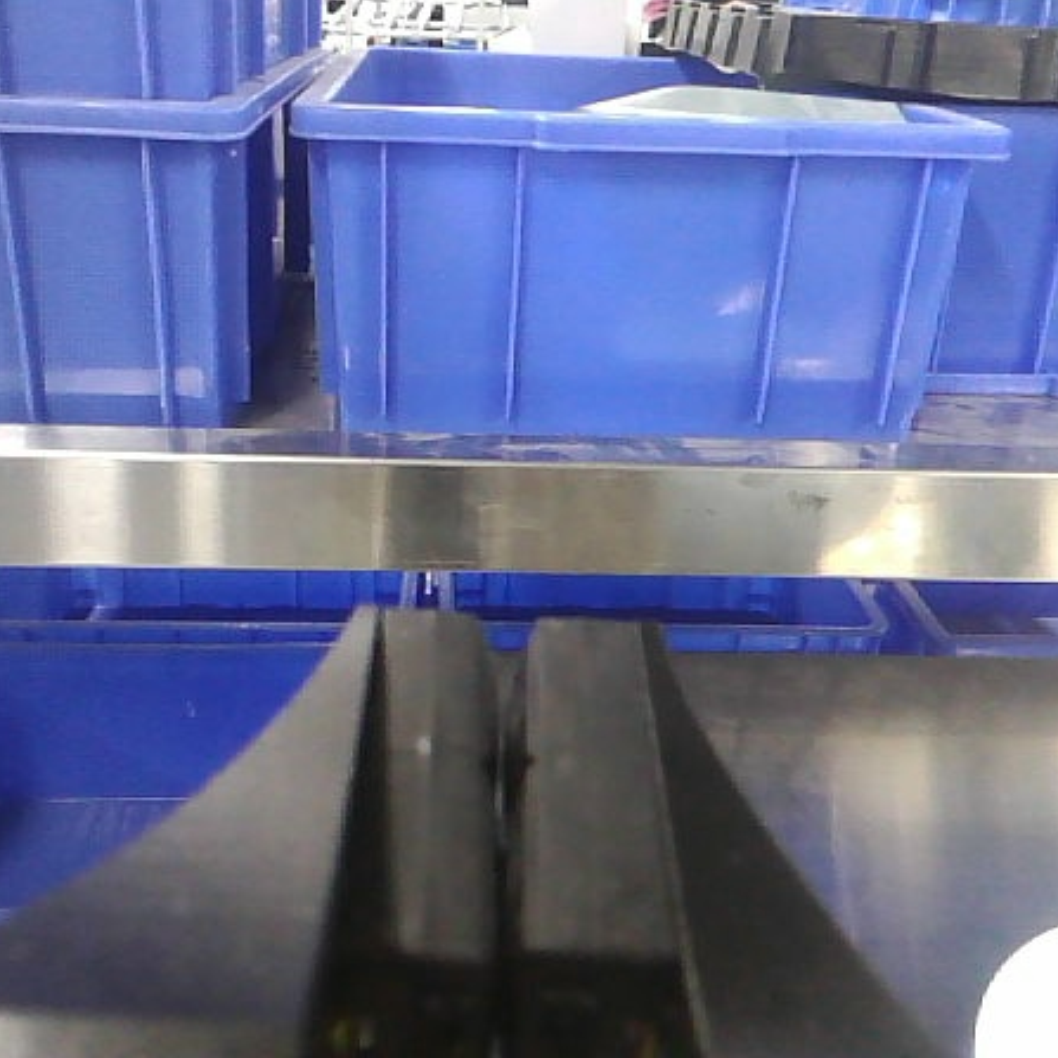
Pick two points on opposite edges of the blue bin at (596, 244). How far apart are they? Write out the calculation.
Real size ≈ 32.4 cm
Endpoints: (314, 237), (953, 255)
Apparent size = sqrt((953 - 314)^2 + (255 - 237)^2) = 639 px
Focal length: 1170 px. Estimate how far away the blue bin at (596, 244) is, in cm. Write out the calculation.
Depth = focal length * real size / apparent size = 1170 * 32.4 / 639 = 59.3 cm
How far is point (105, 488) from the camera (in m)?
0.559
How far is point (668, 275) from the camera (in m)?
0.596
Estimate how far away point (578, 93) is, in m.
0.957
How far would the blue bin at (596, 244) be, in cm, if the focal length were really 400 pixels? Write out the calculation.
Depth = focal length * real size / apparent size = 400 * 32.4 / 639 = 20.3 cm
